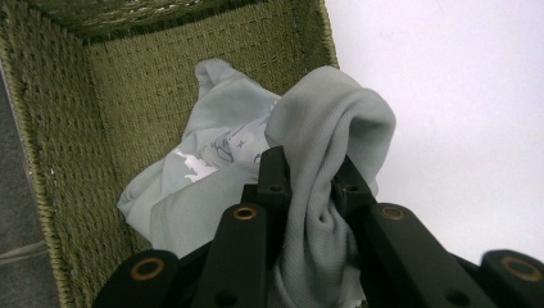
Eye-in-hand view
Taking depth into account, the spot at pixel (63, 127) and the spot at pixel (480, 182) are 460 millimetres apart.
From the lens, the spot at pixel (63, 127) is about 257 millimetres away.
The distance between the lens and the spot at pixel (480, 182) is 338 millimetres.
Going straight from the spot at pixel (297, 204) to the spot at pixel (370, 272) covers 27 millimetres.
